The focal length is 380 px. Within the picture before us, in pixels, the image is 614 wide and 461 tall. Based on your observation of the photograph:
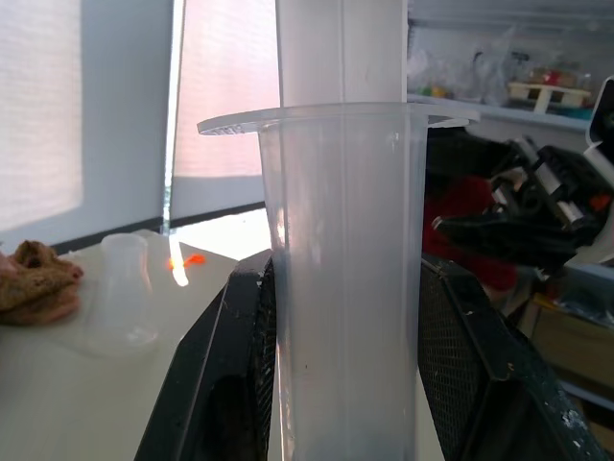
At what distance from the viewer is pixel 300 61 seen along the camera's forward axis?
0.08m

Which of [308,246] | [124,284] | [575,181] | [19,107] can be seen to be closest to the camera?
[308,246]

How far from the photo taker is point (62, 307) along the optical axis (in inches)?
18.87

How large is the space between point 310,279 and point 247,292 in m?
0.01

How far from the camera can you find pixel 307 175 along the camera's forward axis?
0.08m

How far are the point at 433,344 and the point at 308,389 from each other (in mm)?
32

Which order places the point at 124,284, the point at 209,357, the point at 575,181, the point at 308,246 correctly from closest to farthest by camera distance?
the point at 209,357, the point at 308,246, the point at 575,181, the point at 124,284

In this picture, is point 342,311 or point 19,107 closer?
point 342,311

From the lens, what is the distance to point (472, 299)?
7.1 centimetres

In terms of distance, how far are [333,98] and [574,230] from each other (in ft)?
0.56

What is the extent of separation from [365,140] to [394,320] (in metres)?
0.04

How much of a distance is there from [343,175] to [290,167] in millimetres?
11

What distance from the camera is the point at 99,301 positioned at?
0.43m

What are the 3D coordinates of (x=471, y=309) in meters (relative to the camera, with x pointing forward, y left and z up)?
(0.068, -0.030, -0.014)

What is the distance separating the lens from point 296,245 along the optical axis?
3.30 inches

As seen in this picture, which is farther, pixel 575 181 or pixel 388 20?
pixel 575 181

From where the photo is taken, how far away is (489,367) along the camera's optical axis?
58 mm

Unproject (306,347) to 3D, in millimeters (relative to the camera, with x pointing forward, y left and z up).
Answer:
(89, 0, -27)

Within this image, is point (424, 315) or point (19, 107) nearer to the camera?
point (424, 315)

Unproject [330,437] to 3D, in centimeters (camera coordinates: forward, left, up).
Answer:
(9.1, -0.6, -5.0)

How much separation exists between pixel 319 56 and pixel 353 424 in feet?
0.28

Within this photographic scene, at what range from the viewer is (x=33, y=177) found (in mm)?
779

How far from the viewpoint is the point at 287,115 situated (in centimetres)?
7.5
